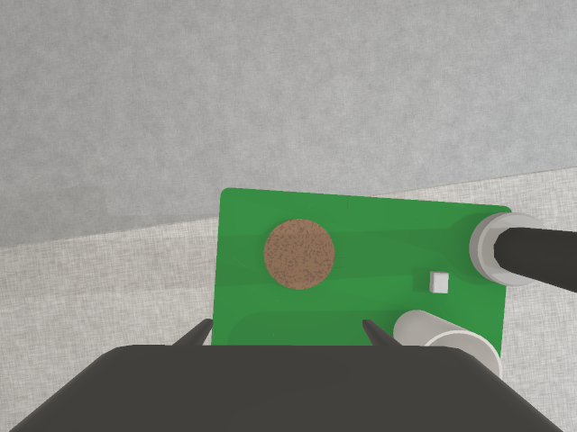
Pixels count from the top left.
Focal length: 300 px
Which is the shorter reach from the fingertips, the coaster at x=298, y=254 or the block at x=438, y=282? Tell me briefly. The answer is the coaster.
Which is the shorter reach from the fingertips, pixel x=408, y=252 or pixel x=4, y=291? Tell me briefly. The answer is pixel x=408, y=252.
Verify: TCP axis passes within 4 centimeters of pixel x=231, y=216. No
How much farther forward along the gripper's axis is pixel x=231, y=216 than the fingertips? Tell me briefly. Close to 24.9 centimeters.
